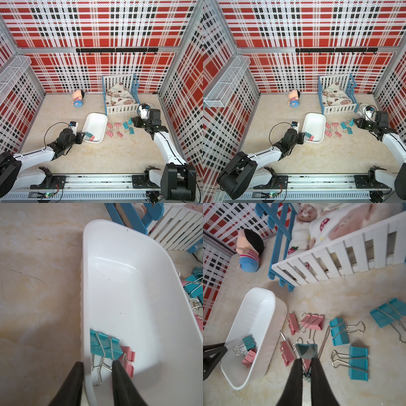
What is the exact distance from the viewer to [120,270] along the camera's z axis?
0.237 meters

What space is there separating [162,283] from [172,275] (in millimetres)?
19

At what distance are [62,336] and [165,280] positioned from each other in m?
0.194

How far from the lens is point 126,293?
0.720 ft

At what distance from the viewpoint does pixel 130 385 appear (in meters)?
0.068

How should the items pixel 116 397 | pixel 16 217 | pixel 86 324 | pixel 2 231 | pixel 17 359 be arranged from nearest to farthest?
pixel 116 397
pixel 86 324
pixel 17 359
pixel 2 231
pixel 16 217

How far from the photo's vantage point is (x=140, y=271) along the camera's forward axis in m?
0.250

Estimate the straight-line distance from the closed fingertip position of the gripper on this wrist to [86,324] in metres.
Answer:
0.034

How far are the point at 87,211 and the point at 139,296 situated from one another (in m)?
0.236

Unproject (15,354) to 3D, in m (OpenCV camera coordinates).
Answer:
(-0.097, 0.053, 0.123)

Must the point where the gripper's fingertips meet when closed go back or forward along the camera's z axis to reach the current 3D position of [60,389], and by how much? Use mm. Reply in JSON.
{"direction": "back", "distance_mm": 32}

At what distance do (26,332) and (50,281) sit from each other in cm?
7.6

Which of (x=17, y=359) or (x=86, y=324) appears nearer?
(x=86, y=324)

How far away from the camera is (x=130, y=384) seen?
7.0 cm

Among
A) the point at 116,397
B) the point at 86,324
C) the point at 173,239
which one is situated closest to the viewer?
the point at 116,397

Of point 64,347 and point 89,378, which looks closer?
point 89,378

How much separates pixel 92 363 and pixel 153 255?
0.207 m

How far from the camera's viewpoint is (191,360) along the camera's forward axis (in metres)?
0.164

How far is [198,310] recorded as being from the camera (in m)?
0.306

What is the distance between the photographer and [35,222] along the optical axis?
203 millimetres

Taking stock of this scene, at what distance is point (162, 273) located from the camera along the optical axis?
21.5 cm

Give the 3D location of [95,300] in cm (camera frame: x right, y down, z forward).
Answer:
(-1.0, -0.6, 18.7)

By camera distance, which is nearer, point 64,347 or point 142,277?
point 64,347

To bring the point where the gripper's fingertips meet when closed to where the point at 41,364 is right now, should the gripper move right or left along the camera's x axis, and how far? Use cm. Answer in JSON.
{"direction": "left", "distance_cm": 6.5}

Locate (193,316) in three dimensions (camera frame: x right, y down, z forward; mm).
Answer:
(131, 16, 171)

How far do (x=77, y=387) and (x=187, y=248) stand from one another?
51.6cm

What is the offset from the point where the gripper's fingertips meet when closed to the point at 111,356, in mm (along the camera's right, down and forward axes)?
(17, 14, 53)
